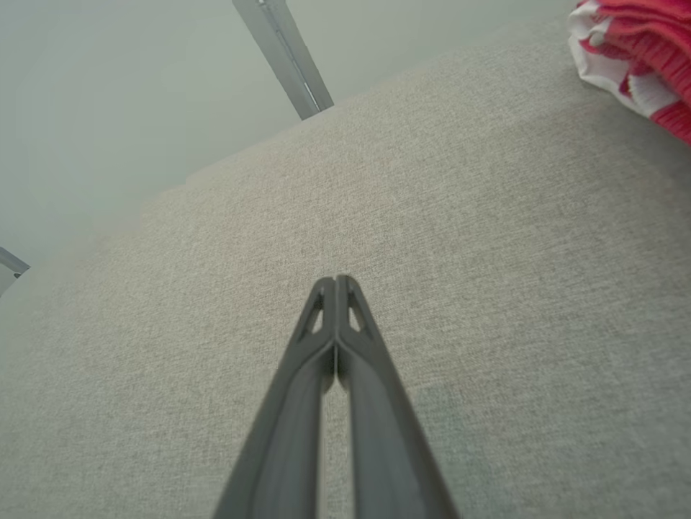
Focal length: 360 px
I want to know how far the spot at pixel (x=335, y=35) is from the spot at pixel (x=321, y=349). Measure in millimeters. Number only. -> 673
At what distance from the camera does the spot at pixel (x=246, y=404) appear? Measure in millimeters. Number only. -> 178
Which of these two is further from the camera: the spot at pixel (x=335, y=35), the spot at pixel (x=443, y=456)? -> spot at pixel (x=335, y=35)
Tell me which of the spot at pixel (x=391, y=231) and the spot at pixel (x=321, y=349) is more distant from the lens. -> spot at pixel (x=391, y=231)
